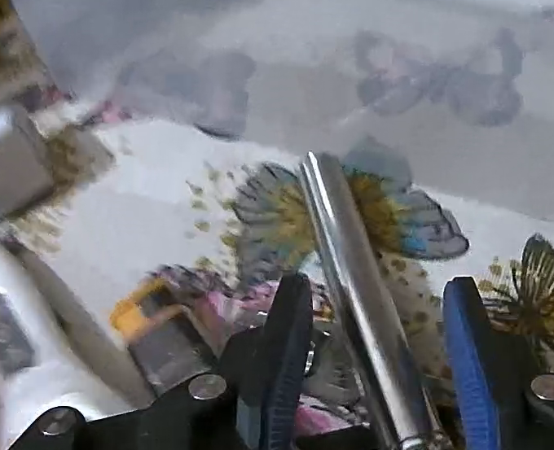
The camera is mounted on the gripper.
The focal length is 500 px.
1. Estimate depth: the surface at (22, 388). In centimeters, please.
11.8 centimeters
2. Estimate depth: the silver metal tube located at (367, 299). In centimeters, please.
12.8 centimeters
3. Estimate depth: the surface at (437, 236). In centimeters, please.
14.9 centimeters
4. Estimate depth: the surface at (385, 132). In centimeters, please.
14.7 centimeters
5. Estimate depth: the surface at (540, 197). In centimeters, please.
13.5 centimeters
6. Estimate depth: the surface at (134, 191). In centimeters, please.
18.5 centimeters
